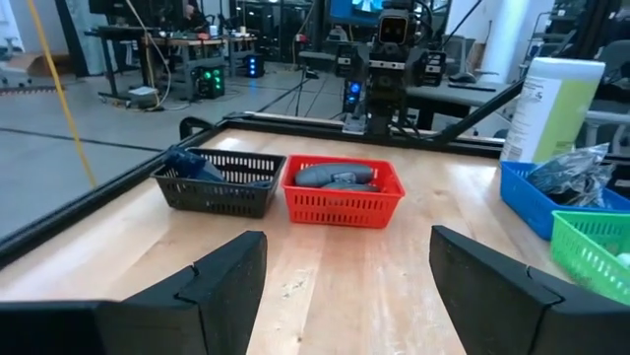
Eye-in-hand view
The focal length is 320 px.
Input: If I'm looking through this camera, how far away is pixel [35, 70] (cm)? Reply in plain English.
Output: From the lens, pixel [35, 70] is about 493.3 centimetres away.
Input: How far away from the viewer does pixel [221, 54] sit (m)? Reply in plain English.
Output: From the lens, pixel [221, 54] is about 5.299 metres away.
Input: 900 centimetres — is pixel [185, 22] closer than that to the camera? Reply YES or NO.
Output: YES
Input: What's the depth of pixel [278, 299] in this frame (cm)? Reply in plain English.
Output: Along the camera's viewing axis, pixel [278, 299] is 30.1 centimetres out.
